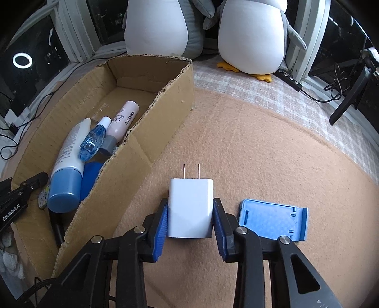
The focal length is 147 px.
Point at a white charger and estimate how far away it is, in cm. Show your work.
Pixel: (190, 208)
Edges: (168, 200), (212, 201)
Apparent span = sqrt((212 - 168)^2 + (201 - 200)^2) = 44 px
Physical span: about 3.4 cm
Depth = focal length * physical span / apparent span = 147 * 3.4 / 44 = 11.4 cm
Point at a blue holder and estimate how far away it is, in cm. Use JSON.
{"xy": [272, 219], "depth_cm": 11.5}
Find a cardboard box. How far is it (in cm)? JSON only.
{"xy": [133, 152], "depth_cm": 9.8}
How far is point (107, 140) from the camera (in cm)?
12.7
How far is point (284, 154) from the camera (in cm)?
14.6
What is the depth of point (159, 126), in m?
0.119
